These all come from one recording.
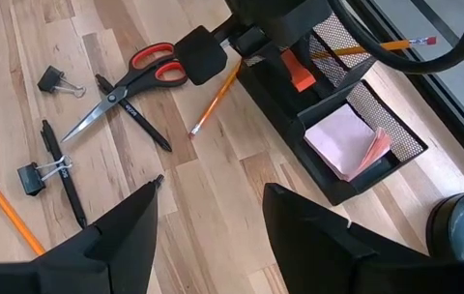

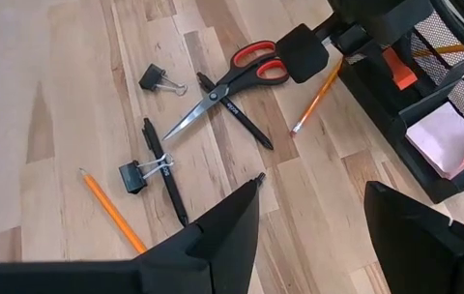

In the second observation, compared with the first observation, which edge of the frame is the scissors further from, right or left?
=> left
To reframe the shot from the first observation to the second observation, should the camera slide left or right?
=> left
